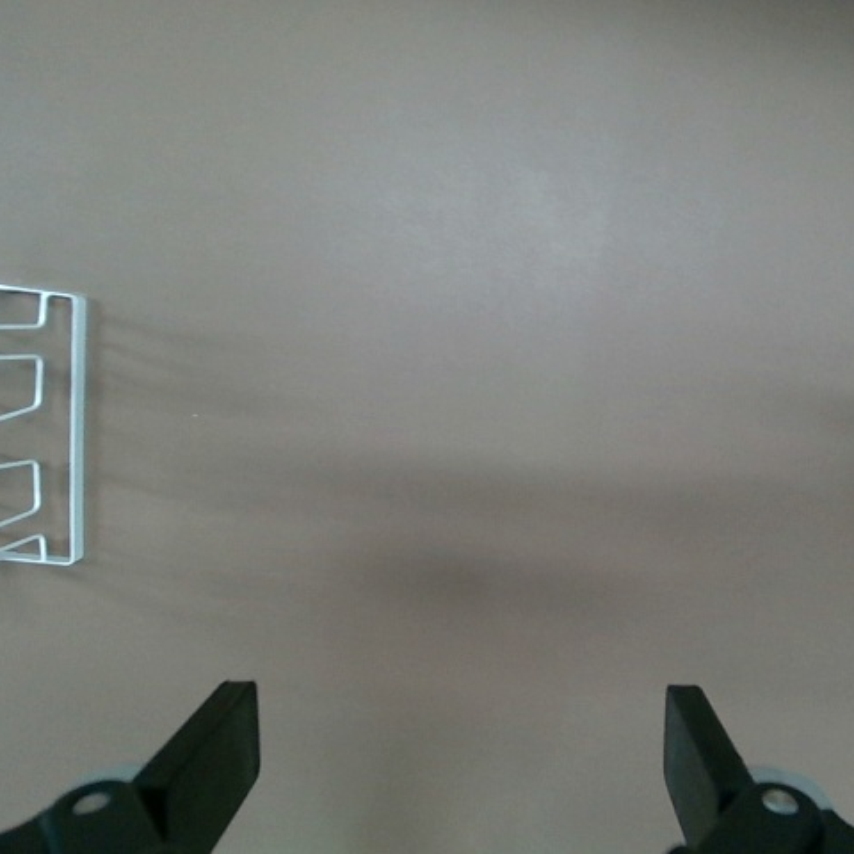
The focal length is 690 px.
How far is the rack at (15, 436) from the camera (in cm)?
58.2
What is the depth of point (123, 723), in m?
0.613
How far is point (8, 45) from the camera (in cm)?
52.6
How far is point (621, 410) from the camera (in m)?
0.565
